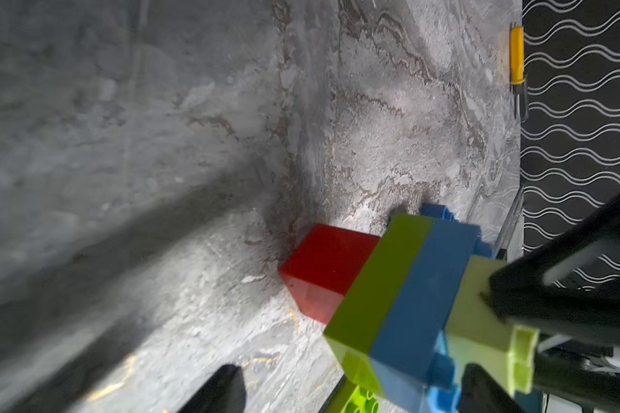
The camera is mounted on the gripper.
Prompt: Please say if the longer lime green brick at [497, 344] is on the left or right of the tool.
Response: Right, judging by the image.

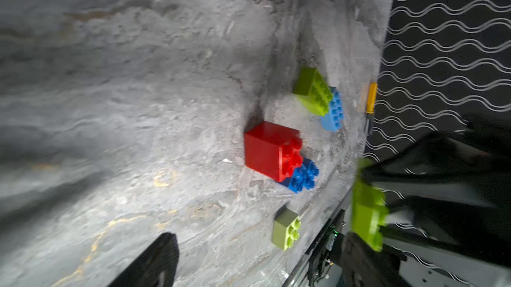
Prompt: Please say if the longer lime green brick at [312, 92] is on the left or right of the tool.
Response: Right, judging by the image.

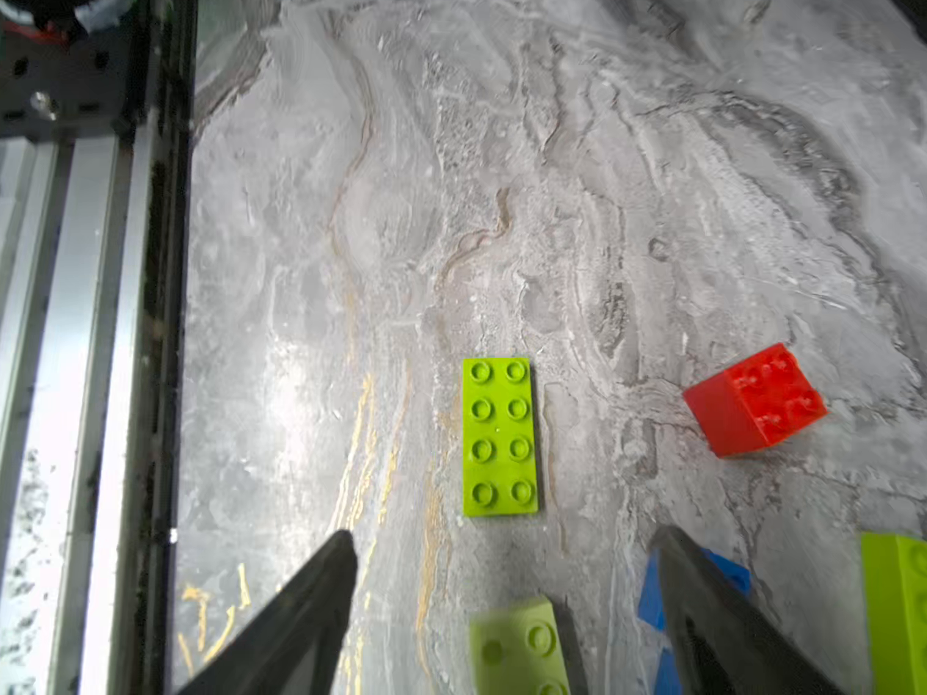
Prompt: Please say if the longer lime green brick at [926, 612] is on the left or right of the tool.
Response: Right, judging by the image.

